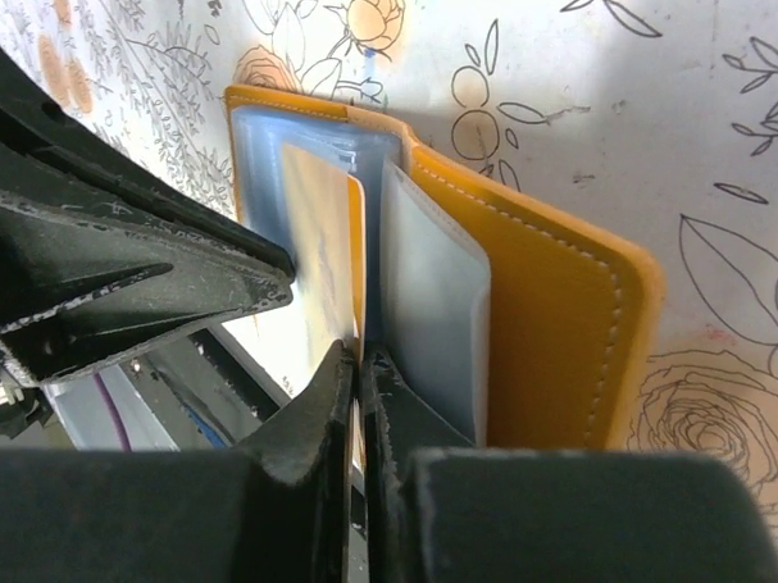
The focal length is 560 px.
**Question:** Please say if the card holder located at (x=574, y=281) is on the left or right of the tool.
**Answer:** right

